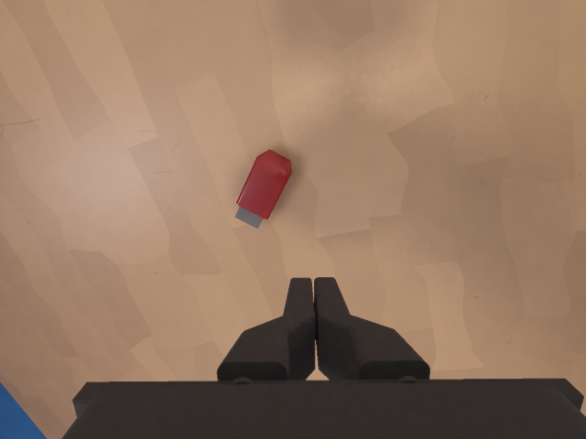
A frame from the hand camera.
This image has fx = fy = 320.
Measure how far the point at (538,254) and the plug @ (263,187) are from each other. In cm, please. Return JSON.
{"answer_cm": 17.3}

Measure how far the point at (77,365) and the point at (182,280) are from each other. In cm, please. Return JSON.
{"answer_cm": 16.7}

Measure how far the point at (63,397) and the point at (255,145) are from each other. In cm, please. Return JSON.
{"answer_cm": 34.6}

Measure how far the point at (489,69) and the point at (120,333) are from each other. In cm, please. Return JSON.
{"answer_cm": 33.0}

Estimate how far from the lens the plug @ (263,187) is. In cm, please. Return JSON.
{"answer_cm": 19.8}

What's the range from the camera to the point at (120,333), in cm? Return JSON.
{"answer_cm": 28.6}

